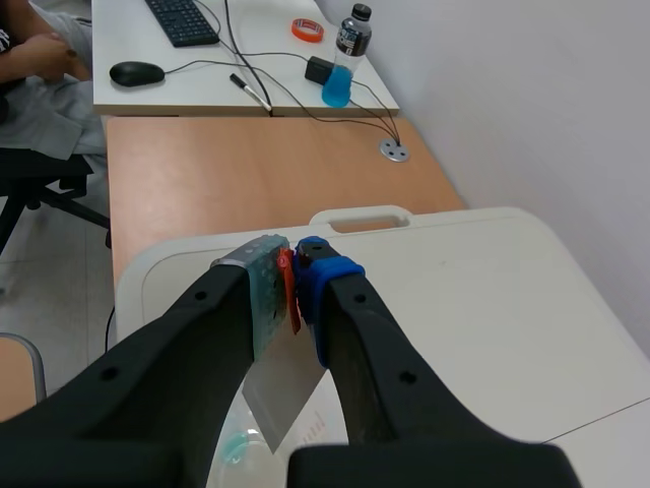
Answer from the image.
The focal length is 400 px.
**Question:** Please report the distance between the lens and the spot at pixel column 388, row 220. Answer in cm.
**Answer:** around 48.7 centimeters

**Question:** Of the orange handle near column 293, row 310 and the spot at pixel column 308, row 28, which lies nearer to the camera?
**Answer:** the orange handle near column 293, row 310

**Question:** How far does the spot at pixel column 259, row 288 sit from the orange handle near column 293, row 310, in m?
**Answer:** around 0.021 meters

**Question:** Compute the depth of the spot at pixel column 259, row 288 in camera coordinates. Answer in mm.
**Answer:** around 110 millimeters

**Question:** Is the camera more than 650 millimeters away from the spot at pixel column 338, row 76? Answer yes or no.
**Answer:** yes

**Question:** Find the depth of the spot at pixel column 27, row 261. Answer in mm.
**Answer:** around 1250 millimeters

